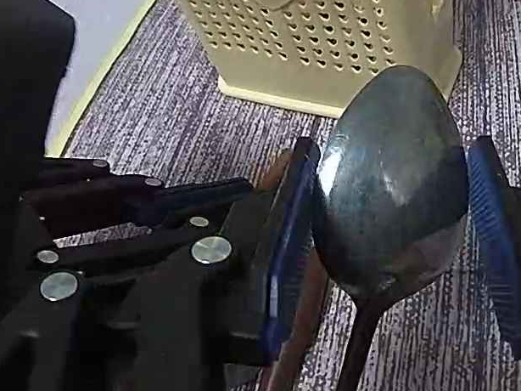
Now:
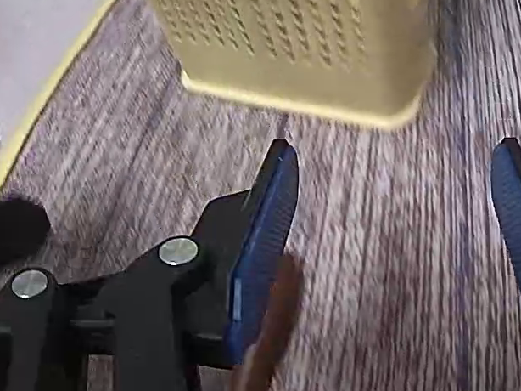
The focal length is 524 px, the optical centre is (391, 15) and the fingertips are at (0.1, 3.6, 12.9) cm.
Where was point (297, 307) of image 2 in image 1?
[326, 298]
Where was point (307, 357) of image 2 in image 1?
[335, 345]
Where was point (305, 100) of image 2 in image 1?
[337, 104]
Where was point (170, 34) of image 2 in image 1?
[206, 41]
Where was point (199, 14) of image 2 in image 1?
[234, 24]
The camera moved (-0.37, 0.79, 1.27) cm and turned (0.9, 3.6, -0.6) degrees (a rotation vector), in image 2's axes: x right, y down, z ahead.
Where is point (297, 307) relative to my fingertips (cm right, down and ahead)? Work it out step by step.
Match in image 1: (326, 298)
Lens distortion: too large to triangulate
Estimated depth ≈ 17.1 cm
Right of the camera ≈ -3.5 cm
Down from the camera ≈ 10.9 cm
Offset = (right, down, depth) - fingertips = (-3.5, 10.9, 17.1) - (0.1, 3.6, 12.9) = (-3.6, 7.3, 4.2) cm
Between the fingers? no
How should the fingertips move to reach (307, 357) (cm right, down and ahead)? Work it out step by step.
Match in image 1: (335, 345)
Lens distortion: too large to triangulate
Estimated depth ≈ 15.4 cm
Right of the camera ≈ -3.0 cm
Down from the camera ≈ 12.0 cm
Offset = (right, down, depth) - fingertips = (-3.0, 12.0, 15.4) - (0.1, 3.6, 12.9) = (-3.1, 8.4, 2.5) cm
Between the fingers? no
